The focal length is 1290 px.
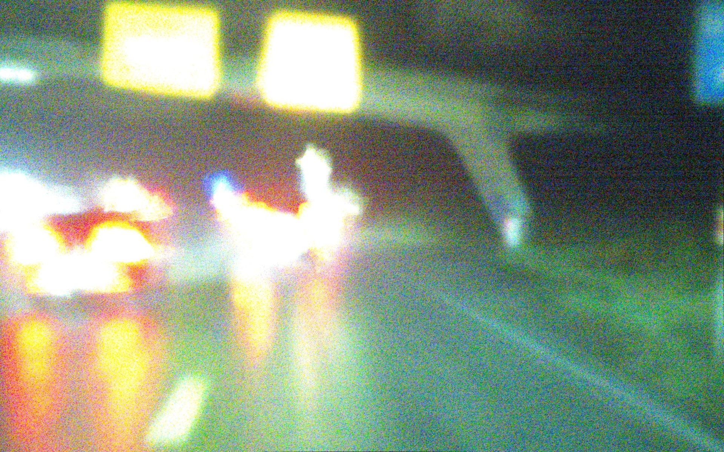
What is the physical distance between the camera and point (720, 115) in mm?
11345

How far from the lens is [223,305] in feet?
148

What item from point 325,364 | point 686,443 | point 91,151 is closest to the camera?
point 686,443

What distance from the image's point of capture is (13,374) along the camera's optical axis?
1137cm

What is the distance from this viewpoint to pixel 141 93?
144 ft

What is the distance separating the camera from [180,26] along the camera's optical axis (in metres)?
44.2

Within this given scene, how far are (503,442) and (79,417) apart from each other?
295 cm

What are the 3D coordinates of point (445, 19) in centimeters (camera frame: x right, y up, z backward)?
(307, 719, -4634)

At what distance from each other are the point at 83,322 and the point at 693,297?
336 inches

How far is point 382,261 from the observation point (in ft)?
154

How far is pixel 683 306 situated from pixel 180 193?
29.1 m

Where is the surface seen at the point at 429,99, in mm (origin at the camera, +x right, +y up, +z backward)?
(2714, 4729, -50436)

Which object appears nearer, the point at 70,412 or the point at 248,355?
the point at 70,412

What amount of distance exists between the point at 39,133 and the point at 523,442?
37.2 metres

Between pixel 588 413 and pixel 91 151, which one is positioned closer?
pixel 588 413

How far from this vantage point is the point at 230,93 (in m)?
44.9

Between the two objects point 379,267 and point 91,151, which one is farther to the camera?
point 379,267

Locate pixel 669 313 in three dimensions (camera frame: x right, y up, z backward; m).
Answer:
(4.08, -1.21, -17.04)

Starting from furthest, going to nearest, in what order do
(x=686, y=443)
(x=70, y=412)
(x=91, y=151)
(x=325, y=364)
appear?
(x=325, y=364)
(x=91, y=151)
(x=70, y=412)
(x=686, y=443)

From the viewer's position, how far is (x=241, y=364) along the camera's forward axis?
45.3 m

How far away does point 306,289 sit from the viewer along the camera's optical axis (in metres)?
46.5

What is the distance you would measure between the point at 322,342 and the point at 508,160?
37.0ft

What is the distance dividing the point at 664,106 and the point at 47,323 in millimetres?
9347
